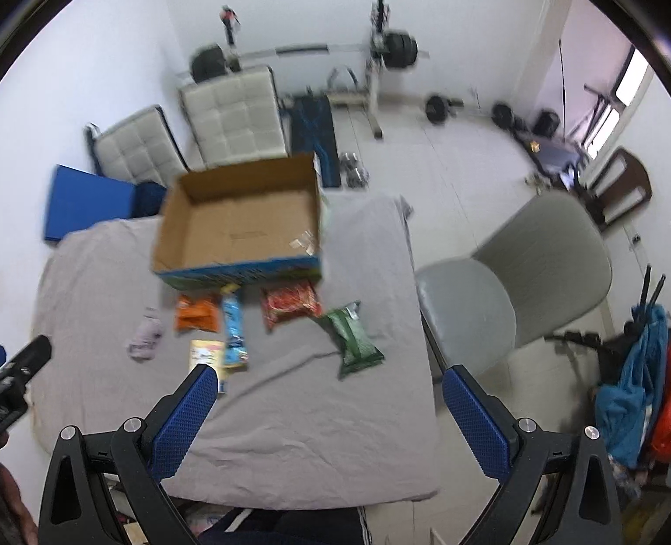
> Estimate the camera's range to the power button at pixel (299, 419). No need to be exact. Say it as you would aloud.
no power button in this image
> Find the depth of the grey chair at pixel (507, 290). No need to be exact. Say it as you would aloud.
eighty-two centimetres
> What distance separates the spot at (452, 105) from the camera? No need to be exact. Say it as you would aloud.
one hundred ninety-five centimetres
